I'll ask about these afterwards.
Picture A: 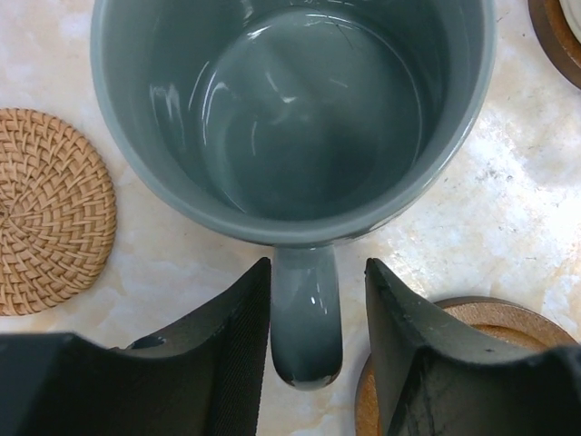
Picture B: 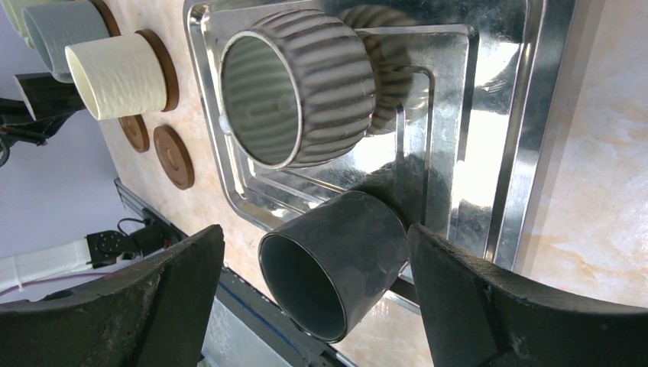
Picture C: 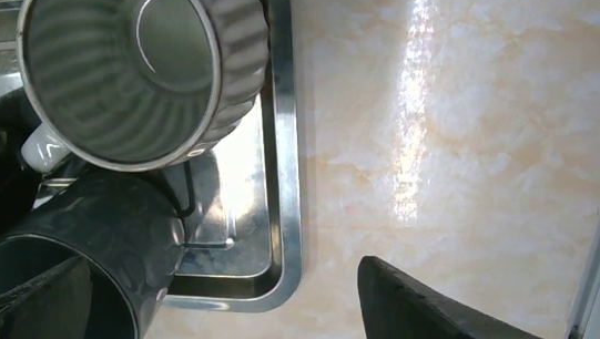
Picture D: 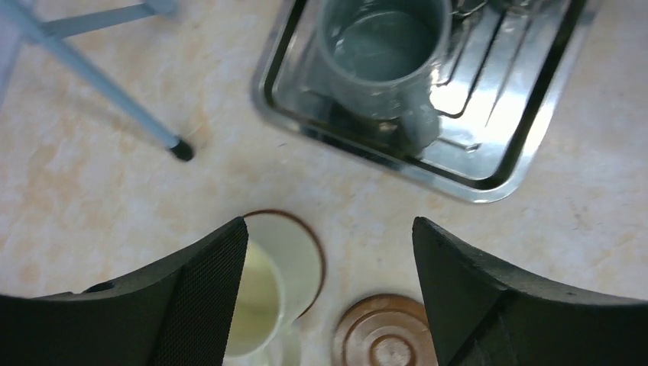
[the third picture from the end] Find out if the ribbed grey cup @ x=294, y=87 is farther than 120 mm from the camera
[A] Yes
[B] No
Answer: [A]
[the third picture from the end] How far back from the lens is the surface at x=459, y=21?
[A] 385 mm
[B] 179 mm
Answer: [B]
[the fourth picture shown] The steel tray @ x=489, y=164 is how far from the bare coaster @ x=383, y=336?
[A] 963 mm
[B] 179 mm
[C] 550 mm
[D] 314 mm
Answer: [B]
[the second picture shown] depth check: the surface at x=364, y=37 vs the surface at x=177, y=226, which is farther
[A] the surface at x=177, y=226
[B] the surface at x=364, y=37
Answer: [A]
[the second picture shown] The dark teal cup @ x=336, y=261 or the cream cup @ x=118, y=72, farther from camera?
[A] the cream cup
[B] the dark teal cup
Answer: [A]
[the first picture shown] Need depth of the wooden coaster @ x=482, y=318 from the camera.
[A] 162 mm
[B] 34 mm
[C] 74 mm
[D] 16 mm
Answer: [A]
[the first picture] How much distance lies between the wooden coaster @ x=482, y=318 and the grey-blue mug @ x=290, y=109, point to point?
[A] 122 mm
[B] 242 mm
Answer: [A]
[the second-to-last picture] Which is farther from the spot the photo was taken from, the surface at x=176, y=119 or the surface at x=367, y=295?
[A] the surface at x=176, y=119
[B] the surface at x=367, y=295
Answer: [A]
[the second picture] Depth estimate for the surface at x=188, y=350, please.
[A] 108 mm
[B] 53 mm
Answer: [A]
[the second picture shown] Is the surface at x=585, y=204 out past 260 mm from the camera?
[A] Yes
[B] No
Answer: [B]
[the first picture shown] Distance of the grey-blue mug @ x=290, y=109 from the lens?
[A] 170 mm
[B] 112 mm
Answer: [A]
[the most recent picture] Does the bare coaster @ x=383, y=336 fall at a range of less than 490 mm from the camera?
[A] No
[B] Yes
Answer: [B]
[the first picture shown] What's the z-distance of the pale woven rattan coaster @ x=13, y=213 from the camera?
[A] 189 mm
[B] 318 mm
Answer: [A]
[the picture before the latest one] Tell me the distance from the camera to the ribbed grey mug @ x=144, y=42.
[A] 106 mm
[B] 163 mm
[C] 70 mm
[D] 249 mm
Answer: [D]
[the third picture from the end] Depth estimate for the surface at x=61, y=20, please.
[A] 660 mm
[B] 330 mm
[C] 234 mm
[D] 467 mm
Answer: [D]
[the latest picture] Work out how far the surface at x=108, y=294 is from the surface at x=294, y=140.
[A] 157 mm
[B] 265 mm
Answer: [B]
